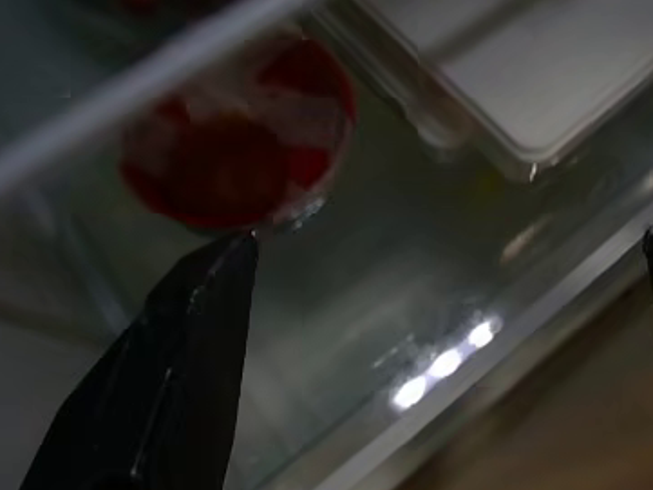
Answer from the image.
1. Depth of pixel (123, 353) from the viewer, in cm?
8.2 cm.
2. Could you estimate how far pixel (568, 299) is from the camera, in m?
0.372 m.
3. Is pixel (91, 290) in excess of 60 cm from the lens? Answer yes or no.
No.
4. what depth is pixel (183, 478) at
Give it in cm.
8.1 cm.
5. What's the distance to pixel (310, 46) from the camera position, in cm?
36.8 cm.
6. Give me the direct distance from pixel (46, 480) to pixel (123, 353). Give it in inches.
0.6 in.
